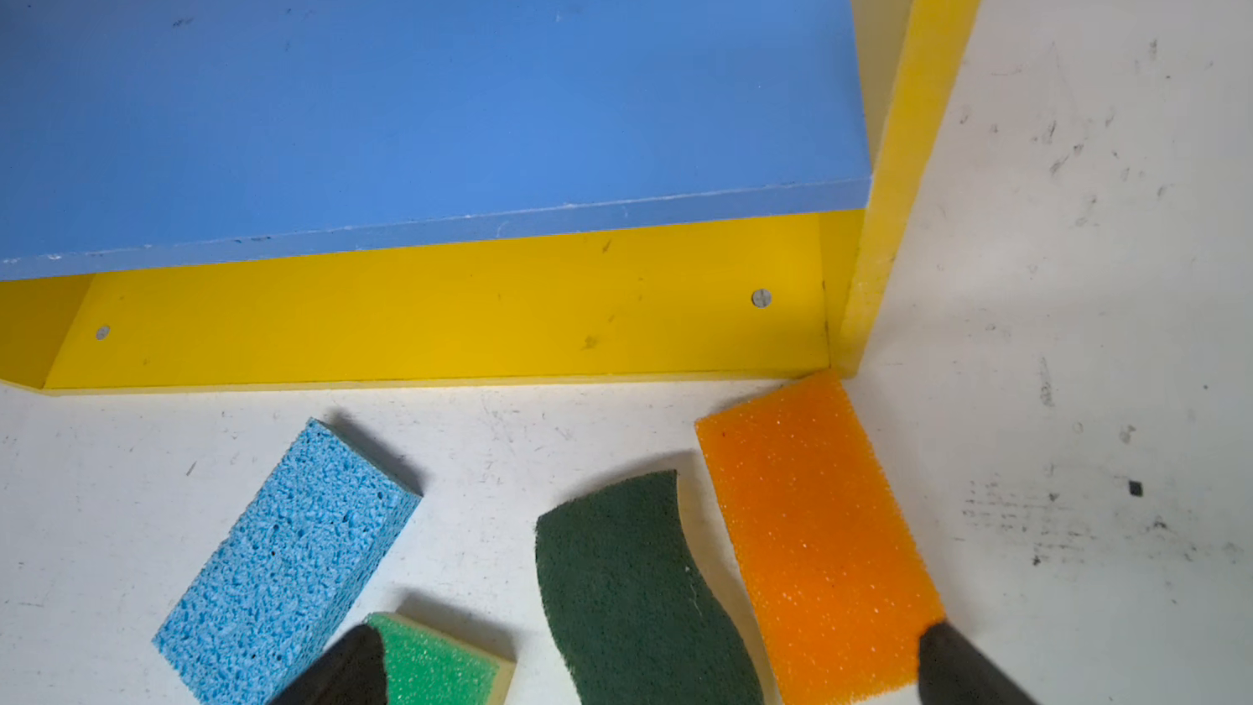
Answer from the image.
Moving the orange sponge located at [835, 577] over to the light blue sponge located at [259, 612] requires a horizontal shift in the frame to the left.
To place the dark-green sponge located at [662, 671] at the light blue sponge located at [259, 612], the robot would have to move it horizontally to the left in the image.
